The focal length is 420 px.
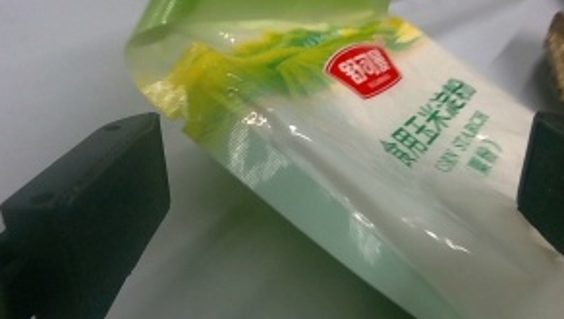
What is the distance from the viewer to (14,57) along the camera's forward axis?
0.462 feet

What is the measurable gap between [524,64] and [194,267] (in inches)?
8.70

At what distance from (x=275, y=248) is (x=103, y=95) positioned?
7.6cm

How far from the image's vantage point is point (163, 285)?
118mm

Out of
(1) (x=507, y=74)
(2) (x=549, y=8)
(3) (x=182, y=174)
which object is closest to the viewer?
(3) (x=182, y=174)

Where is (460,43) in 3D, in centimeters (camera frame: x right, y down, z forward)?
(10.1, -6.5, 22.6)

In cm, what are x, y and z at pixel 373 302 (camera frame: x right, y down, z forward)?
(2.9, 4.5, 13.3)

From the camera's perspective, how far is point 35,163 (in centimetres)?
12.5

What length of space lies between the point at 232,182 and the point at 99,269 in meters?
0.069

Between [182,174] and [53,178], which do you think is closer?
[53,178]

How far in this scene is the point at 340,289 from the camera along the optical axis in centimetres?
13.2

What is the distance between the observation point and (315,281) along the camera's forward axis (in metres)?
0.131

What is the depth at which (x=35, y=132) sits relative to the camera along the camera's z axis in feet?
0.426

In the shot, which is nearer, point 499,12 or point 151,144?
point 151,144

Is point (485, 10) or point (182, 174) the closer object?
point (182, 174)

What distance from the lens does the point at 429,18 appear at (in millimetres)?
229

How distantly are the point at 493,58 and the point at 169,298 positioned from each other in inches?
8.30

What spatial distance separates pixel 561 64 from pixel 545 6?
0.123 meters

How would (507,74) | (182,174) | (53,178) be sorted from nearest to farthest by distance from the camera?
1. (53,178)
2. (182,174)
3. (507,74)

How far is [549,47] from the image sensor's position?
203mm

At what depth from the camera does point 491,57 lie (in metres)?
0.229

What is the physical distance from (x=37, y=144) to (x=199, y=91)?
6.3 cm

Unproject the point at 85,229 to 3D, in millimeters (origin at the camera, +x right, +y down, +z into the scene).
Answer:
(-31, 11, 70)
